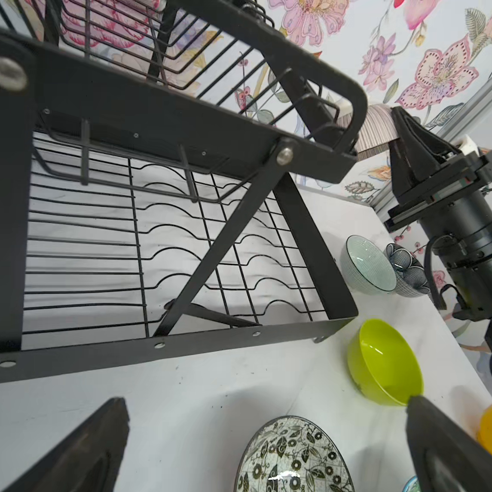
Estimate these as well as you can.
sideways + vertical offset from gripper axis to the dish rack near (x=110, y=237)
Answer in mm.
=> left by 174 millimetres, down by 46 millimetres
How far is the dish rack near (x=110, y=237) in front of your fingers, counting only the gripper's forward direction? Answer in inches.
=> 9.4 inches
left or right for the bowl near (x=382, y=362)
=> right
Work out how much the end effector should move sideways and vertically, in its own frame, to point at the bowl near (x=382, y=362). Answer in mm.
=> right by 178 millimetres, down by 250 millimetres
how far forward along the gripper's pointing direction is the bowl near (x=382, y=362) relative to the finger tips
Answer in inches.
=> 10.2 inches
